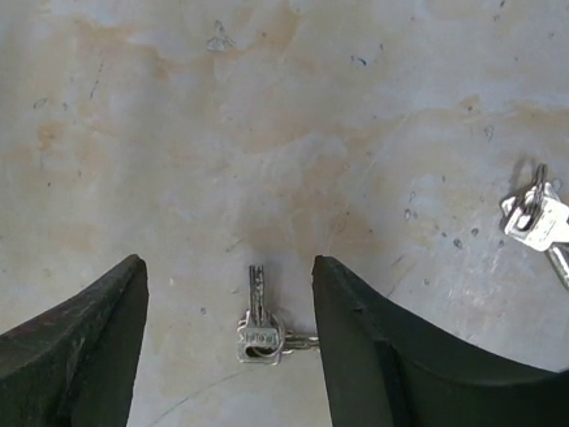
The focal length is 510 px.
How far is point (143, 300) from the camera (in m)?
0.140
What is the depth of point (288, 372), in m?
0.209
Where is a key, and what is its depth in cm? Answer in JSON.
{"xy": [262, 333], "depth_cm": 21.0}
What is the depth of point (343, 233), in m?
0.201
